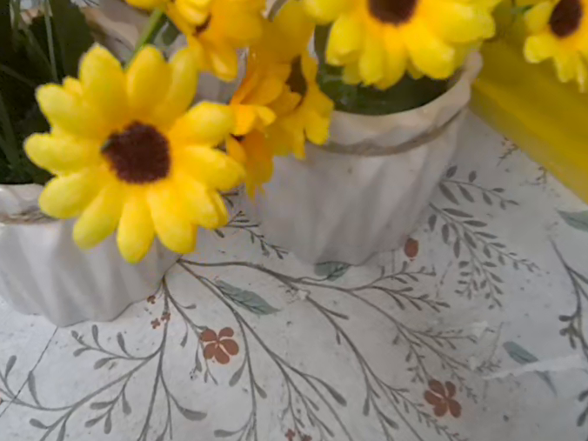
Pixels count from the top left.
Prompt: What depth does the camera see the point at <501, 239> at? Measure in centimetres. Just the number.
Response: 27.9

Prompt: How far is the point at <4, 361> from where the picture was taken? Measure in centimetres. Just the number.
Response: 22.5

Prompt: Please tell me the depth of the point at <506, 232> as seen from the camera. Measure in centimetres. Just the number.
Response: 28.1

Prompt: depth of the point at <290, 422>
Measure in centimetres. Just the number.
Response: 22.4

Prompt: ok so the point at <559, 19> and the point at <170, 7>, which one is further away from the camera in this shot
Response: point at <559, 19>

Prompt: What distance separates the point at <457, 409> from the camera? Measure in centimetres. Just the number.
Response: 23.4

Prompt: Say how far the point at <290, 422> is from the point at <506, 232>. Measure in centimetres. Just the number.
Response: 13.2

